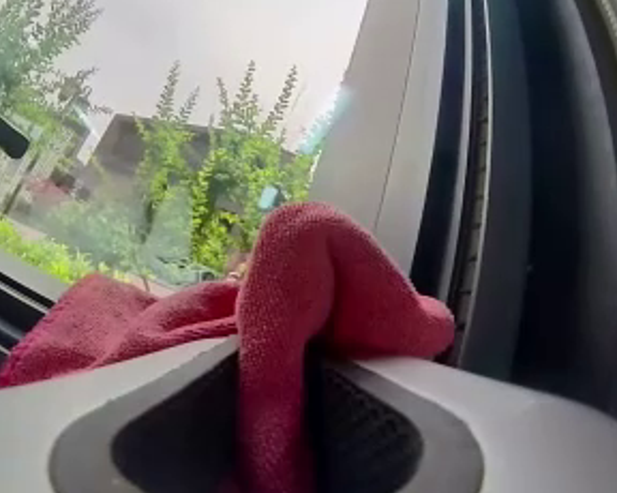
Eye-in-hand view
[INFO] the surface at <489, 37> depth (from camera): 0.153 m
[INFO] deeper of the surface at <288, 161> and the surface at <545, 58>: the surface at <288, 161>
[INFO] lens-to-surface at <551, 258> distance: 0.130 m
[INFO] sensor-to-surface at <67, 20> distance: 1.938 m
